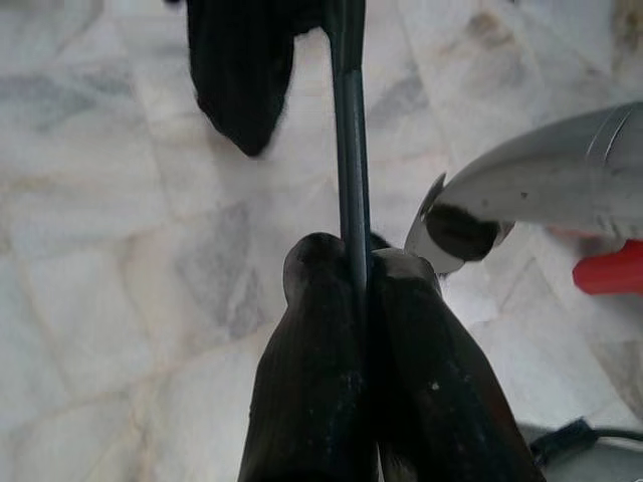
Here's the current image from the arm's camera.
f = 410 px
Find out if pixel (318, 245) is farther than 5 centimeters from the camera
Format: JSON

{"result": true}

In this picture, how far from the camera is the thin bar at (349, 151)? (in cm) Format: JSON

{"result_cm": 8.3}

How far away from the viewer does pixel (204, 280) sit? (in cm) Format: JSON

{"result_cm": 74.5}

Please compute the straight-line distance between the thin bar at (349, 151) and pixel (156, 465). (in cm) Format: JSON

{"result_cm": 76.3}

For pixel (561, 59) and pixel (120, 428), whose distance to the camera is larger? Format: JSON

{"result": "pixel (561, 59)"}

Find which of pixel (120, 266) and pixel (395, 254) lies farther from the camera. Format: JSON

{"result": "pixel (120, 266)"}

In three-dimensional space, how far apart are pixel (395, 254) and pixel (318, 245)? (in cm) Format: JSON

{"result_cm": 1.7}

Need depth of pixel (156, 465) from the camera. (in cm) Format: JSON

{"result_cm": 67.2}

